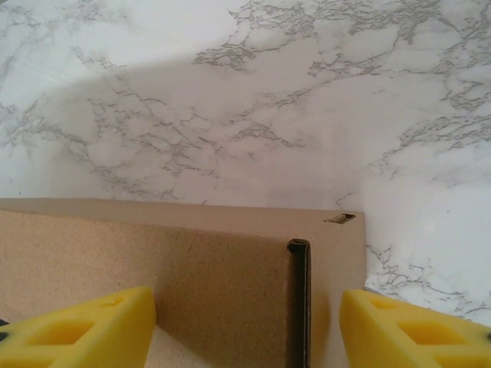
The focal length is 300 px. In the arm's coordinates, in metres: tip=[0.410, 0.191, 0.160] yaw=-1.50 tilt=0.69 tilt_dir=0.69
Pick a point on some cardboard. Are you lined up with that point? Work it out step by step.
Cardboard: pixel (231, 271)
Where the gripper would land if it went straight down: (247, 302)
Offset right in the picture ≈ 0.001 m
Offset up in the picture ≈ 0.011 m
Picture right, in the arm's axes = (cos(yaw), sin(yaw)) = (cos(-1.50), sin(-1.50)) = (0.071, -0.997)
Picture up, in the arm's axes = (-sin(yaw), cos(yaw)) = (0.997, 0.071)
Move = offset right × picture right + offset up × picture up = 0.001 × (0.071, -0.997) + 0.011 × (0.997, 0.071) = (0.011, 0.000) m
New position = tip + move = (0.410, 0.191) + (0.011, 0.000) = (0.421, 0.191) m
Distance to move = √(0.011² + 0.000²) = 0.011 m
Lined up (within 0.02 m)? 0.011 < 0.02, so yes
